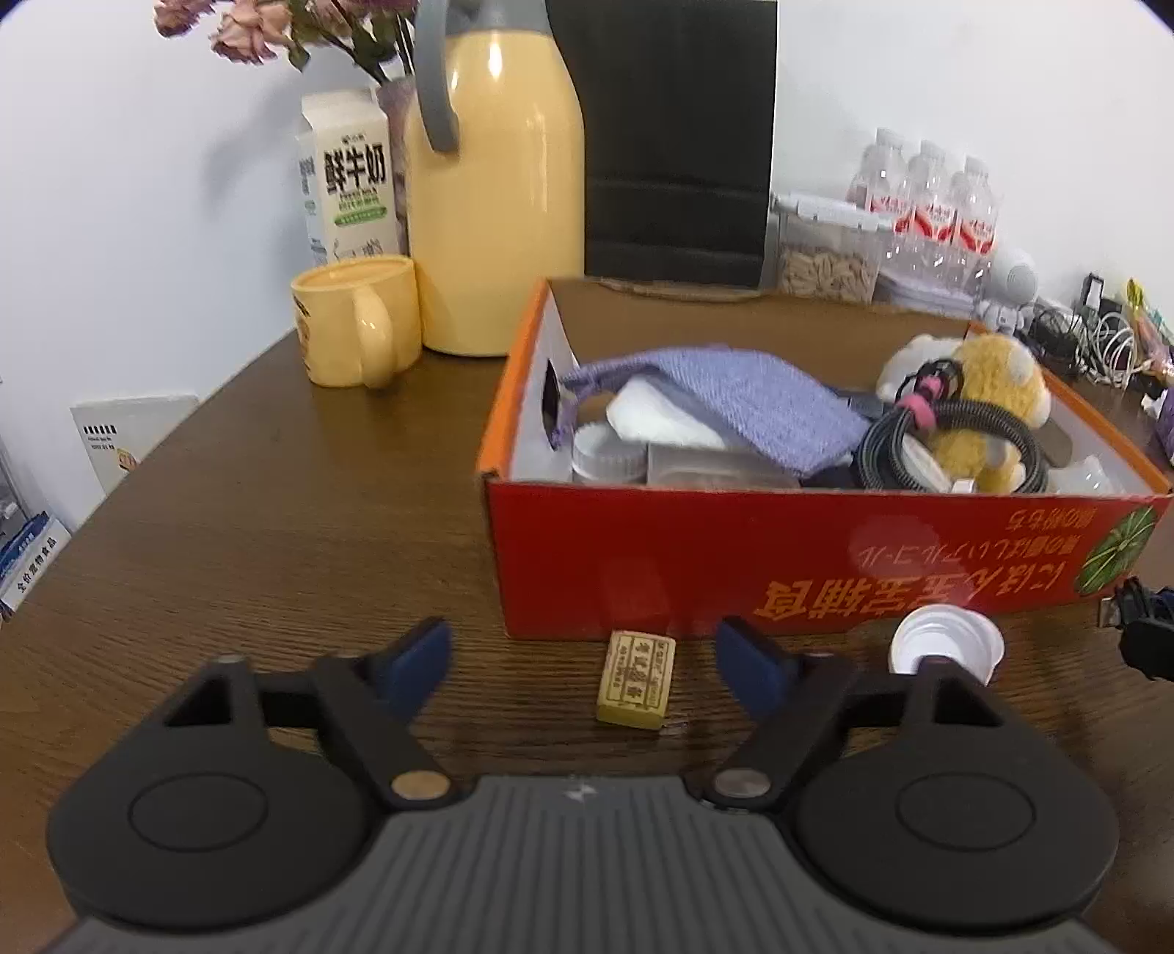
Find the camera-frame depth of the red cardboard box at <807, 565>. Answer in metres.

About 0.163 m

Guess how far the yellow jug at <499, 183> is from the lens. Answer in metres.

About 0.329 m

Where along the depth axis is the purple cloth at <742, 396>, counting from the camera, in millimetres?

About 217 mm

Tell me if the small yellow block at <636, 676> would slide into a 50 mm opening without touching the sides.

Yes

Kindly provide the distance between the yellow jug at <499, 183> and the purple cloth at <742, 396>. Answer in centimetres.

About 23.7 cm

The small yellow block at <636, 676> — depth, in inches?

About 6.5 in

